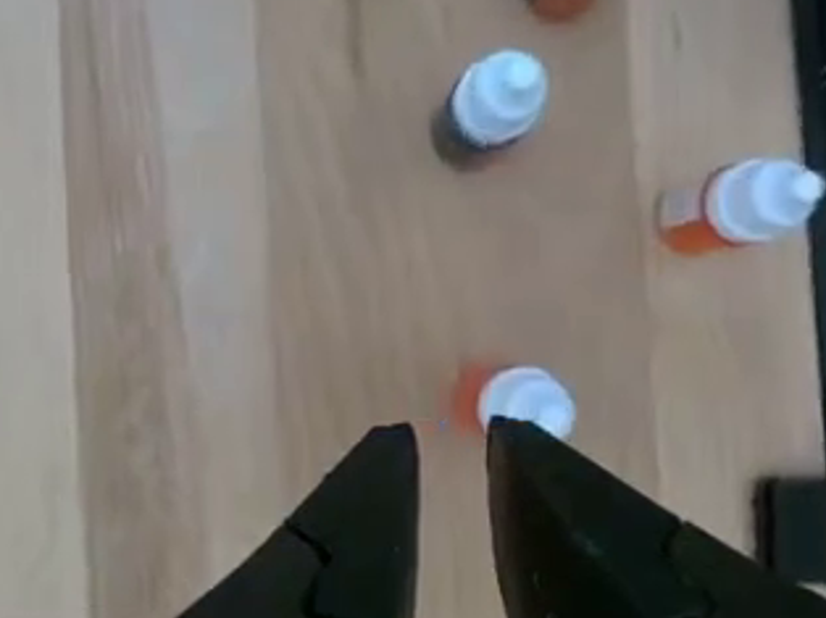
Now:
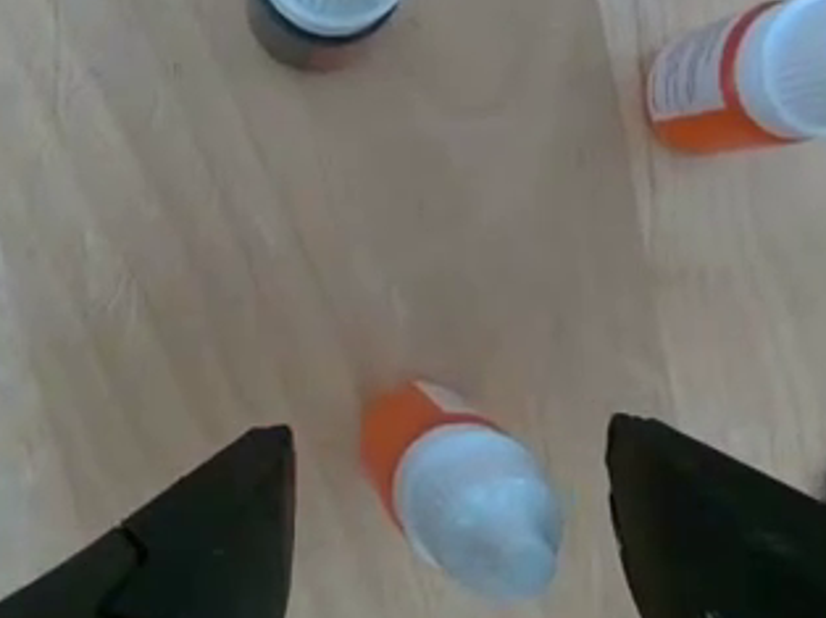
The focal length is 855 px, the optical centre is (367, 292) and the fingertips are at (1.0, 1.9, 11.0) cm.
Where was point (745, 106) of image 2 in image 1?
[709, 219]
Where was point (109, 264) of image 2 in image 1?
[332, 278]
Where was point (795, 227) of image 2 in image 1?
[746, 311]
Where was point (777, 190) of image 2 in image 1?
[736, 286]
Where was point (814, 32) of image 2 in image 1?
[744, 180]
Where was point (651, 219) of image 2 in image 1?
[655, 293]
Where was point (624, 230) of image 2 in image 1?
[637, 297]
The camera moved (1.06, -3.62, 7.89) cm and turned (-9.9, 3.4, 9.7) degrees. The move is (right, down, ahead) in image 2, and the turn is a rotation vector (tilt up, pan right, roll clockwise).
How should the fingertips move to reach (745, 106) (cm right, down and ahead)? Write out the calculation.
In image 1: (709, 219)
Lens distortion: small
Without the rotation = (709, 219) rotated by (9.9, -3.4, -9.7) degrees = (633, 16)
Disparity in x = 633 - 745 = -112 px
Pixels from centre = 633 - 367 = 266 px
Depth = (focal length * move right - pixels from centre * move ahead) / disparity = (855 * 1.06 - 266 * 7.89) / (-112) = (906.3 - 2098.74) / (-112) = -1192.44 / (-112) = 10.6 cm
Right of the camera = (x - centre x) * depth / focal length = (745 - 367) * 10.6 / 855 = 4.7 cm
Down from the camera = (y - centre y) * depth / focal length = (106 - 292) * 10.6 / 855 = -2.3 cm
Offset = (right, down, depth) - fingertips = (4.7, -2.3, 10.6) - (1.0, 1.9, 11.0) = (3.7, -4.2, -0.4) cm
Would closing now pinch that exact spot? no
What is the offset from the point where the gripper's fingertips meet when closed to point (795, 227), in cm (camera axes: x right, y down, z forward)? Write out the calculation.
In image 1: (746, 311)
Lens distortion: small
Without the rotation = (746, 311) rotated by (9.9, -3.4, -9.7) degrees = (678, 104)
Disparity in y = 104 - 227 = -123 px
Pixels from centre = 104 - 292 = -188 px
Depth = (focal length * move down - pixels from centre * move ahead) / disparity = (855 * (-3.62) - (-188) * 7.89) / (-123) = (-3095.1 - (-1483.32)) / (-123) = -1611.78 / (-123) = 13.1 cm
Right of the camera = (x - centre x) * depth / focal length = (795 - 367) * 13.1 / 855 = 6.6 cm
Down from the camera = (y - centre y) * depth / focal length = (227 - 292) * 13.1 / 855 = -1.0 cm
Offset = (right, down, depth) - fingertips = (6.6, -1.0, 13.1) - (1.0, 1.9, 11.0) = (5.6, -2.9, 2.1) cm
Would closing now pinch that exact spot? no
